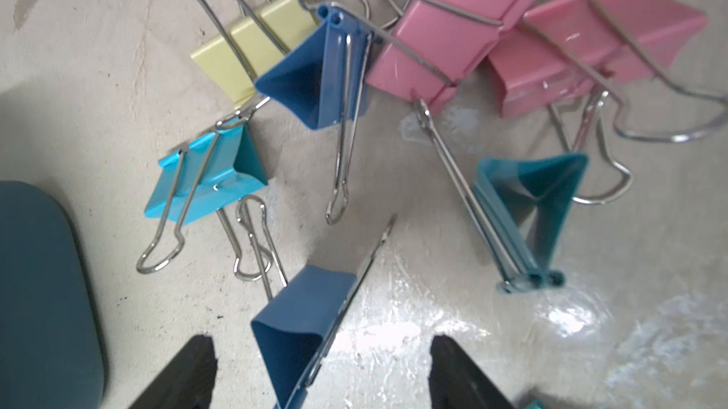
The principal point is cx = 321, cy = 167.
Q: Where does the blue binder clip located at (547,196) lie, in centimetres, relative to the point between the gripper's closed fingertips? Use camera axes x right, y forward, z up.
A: [6.4, 0.2, 4.2]
